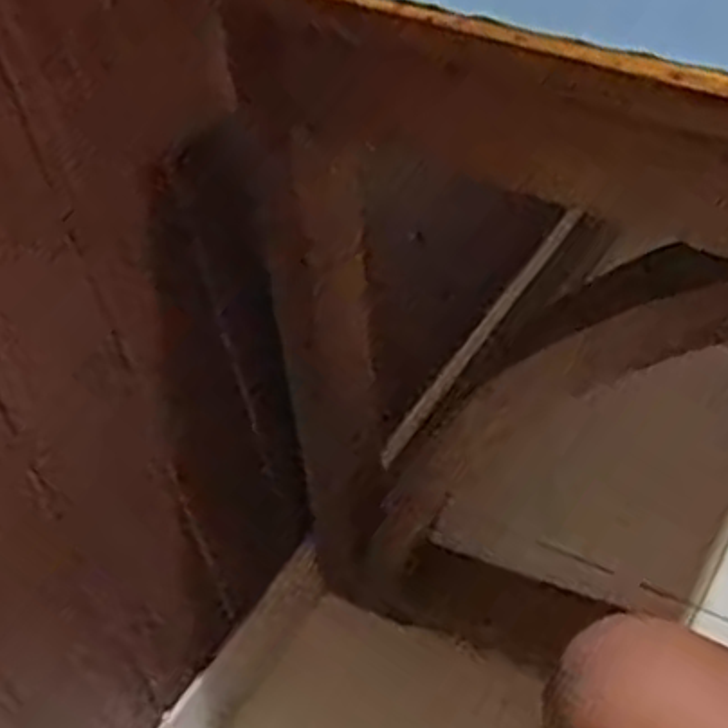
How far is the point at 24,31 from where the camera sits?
2.199 ft

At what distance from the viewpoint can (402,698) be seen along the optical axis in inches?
46.24

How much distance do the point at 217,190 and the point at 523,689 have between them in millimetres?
611

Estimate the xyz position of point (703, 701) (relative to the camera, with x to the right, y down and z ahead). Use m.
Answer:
(0.170, 0.168, 0.528)

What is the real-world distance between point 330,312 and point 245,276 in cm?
8.4

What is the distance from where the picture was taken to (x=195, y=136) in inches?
31.48

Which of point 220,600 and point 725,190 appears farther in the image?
point 220,600

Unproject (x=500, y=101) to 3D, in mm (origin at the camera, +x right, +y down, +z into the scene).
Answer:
(80, -154, 612)

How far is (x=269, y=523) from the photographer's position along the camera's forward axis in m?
1.06

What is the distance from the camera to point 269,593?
44.70 inches

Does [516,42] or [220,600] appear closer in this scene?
[516,42]

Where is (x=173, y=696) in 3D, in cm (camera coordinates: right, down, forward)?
(-17.0, 30.1, 101.0)

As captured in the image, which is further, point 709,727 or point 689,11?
point 689,11

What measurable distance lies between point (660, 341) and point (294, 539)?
19.45 inches

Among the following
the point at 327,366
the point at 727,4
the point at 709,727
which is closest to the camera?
the point at 709,727

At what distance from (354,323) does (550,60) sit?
16.54 inches

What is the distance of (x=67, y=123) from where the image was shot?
712mm

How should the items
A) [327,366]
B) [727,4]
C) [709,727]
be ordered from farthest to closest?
[327,366]
[727,4]
[709,727]

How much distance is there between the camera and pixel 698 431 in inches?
45.49

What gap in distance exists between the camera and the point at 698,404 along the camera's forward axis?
1.13m

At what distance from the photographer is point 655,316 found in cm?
67.5

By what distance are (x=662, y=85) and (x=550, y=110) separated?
0.08 meters

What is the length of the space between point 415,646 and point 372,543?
135 mm
